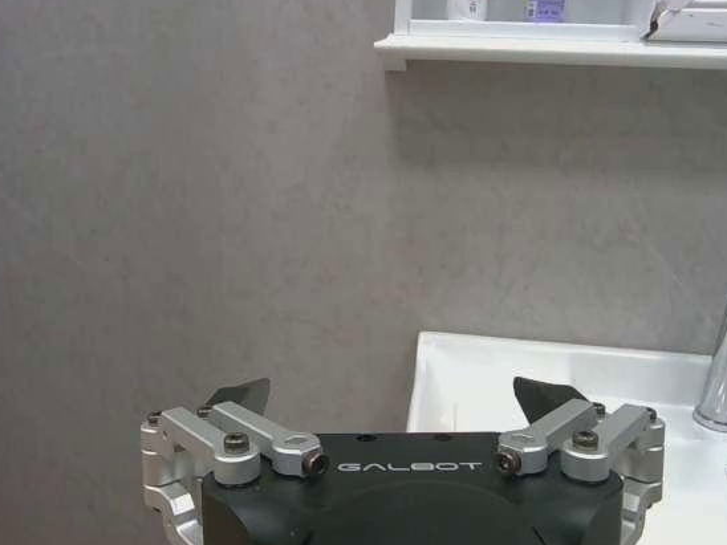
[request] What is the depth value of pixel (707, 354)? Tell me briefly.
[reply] Estimated at 715 millimeters.
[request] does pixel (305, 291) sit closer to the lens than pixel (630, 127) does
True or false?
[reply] False.
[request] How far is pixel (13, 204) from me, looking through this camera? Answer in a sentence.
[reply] It's about 813 millimeters away.
